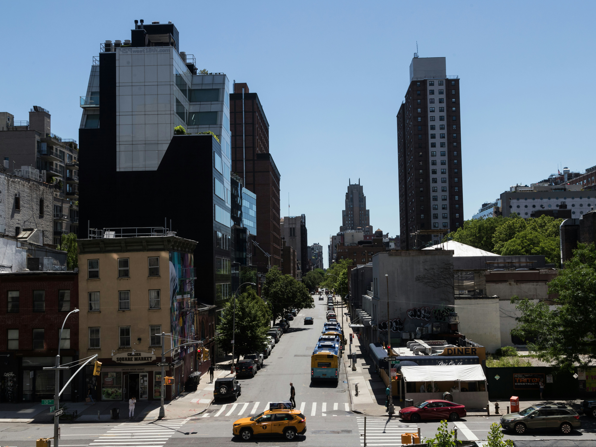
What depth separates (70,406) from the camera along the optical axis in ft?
125

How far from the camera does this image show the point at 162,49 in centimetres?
6205

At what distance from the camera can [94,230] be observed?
188ft

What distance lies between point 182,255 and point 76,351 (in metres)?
11.3

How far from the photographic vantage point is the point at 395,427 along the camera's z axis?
30.4 m

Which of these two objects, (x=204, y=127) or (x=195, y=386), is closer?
(x=195, y=386)

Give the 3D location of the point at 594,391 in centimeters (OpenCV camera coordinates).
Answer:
(2156, 1226, 3806)

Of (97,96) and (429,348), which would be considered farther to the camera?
(97,96)

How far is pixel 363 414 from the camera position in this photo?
113 ft

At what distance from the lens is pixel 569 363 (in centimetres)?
3487

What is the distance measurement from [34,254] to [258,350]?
24357 mm

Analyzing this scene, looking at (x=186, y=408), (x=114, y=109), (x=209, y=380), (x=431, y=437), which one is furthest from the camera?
(x=114, y=109)

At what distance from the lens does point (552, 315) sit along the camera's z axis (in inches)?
1419

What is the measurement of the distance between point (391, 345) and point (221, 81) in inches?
1623

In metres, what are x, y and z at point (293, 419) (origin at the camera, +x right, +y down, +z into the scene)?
(-0.22, 10.64, 28.41)

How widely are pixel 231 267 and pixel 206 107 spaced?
22.1 metres

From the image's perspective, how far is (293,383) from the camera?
151 feet

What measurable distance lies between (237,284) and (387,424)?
5037cm

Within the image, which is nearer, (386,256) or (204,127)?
(386,256)

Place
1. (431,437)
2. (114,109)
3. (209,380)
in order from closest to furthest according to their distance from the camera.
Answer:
(431,437) < (209,380) < (114,109)

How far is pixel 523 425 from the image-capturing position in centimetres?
2886

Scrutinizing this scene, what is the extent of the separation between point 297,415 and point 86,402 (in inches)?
768

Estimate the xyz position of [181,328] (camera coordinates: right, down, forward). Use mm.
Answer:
(-9817, 8820, 44259)
